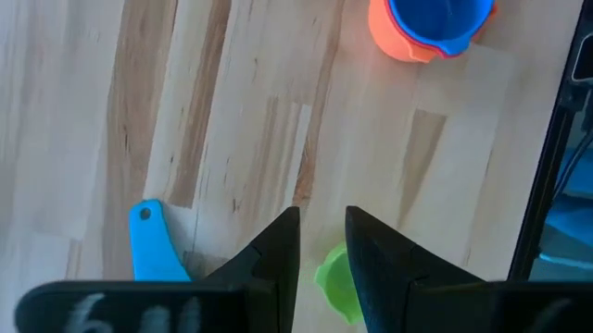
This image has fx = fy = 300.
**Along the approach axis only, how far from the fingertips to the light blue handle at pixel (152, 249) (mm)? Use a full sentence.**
The approach-axis offset between the TCP and the light blue handle at pixel (152, 249) is 116 millimeters.

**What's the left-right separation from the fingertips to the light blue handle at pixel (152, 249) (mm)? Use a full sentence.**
To line the gripper up with the light blue handle at pixel (152, 249), it needs to move 134 millimeters left.

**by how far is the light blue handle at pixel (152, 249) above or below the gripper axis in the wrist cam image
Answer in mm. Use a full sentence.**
Seen from the wrist camera, the light blue handle at pixel (152, 249) sits off the gripper axis vertically, at 94 millimeters down.

